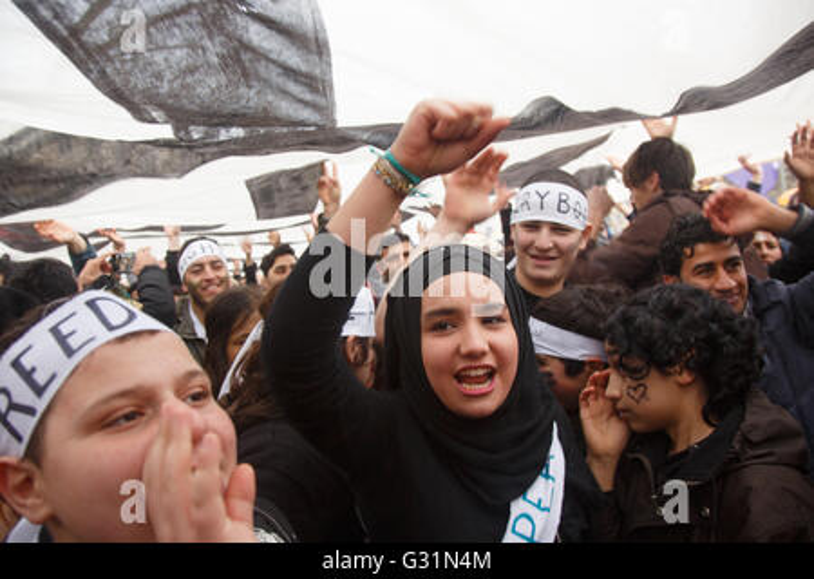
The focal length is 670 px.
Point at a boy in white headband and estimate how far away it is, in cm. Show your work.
Pixel: (572, 339)
Opposite edges: (577, 436), (583, 286)
Span in pixels = √((583 − 577)² + (436 − 286)²) = 150 px
True span ≈ 27.1 cm
Distance from the camera = focal length × true span ÷ span in pixels = 670 × 27.1 ÷ 150 = 121.0 cm
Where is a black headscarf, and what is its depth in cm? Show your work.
Pixel: (453, 435)
Opposite edges: (418, 257), (518, 496)
Span in pixels = √((518 − 418)² + (496 − 257)²) = 259 px
True span ≈ 35.0 cm
Distance from the camera = focal length × true span ÷ span in pixels = 670 × 35.0 ÷ 259 = 90.5 cm
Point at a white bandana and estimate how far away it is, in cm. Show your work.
Pixel: (539, 502)
Opposite edges: (523, 541), (556, 424)
Span in pixels = √((556 − 523)² + (541 − 424)²) = 122 px
True span ≈ 15.8 cm
Distance from the camera = focal length × true span ÷ span in pixels = 670 × 15.8 ÷ 122 = 86.8 cm
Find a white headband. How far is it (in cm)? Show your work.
Pixel: (550, 205)
Opposite edges: (514, 201), (586, 208)
Span in pixels = √((586 − 514)² + (208 − 201)²) = 72 px
True span ≈ 16.4 cm
Distance from the camera = focal length × true span ÷ span in pixels = 670 × 16.4 ÷ 72 = 152.6 cm
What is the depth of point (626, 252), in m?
1.557
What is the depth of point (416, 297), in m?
0.949
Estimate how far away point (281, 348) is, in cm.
79.3
